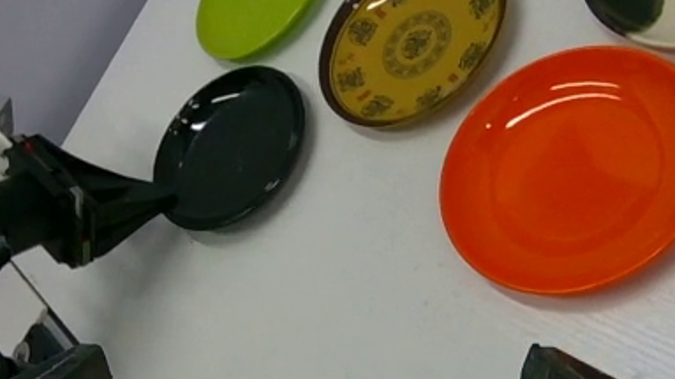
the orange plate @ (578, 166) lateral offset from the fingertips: 15 cm right
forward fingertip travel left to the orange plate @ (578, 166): 22 cm
